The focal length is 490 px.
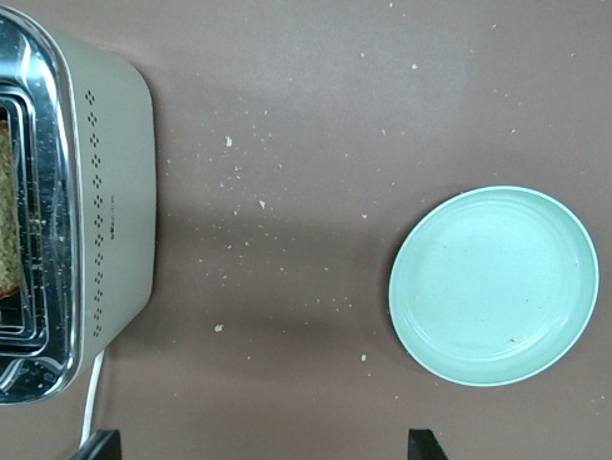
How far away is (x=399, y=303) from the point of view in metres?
0.469

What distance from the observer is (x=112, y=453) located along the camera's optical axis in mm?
139

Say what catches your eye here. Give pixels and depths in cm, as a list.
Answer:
- silver toaster (99, 201): 31.8 cm

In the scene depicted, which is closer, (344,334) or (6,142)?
(6,142)

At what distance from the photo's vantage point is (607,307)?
1.590 feet

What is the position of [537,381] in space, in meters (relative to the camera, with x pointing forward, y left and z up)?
(0.500, -0.242, -0.158)

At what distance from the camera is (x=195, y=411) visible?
1.657ft

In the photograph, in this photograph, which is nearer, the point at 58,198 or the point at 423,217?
the point at 58,198

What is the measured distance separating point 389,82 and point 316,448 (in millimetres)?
381

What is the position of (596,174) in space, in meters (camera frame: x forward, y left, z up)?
(0.460, -0.273, 0.051)

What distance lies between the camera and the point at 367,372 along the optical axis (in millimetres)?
497

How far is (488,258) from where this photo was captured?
18.55 inches

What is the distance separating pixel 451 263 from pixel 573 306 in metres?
0.128

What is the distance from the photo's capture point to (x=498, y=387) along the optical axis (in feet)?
1.645

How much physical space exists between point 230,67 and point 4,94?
0.695 feet

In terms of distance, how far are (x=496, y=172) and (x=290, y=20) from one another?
0.764 ft

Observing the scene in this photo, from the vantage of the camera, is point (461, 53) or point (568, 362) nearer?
point (461, 53)

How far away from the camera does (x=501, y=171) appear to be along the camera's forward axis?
46.0 centimetres
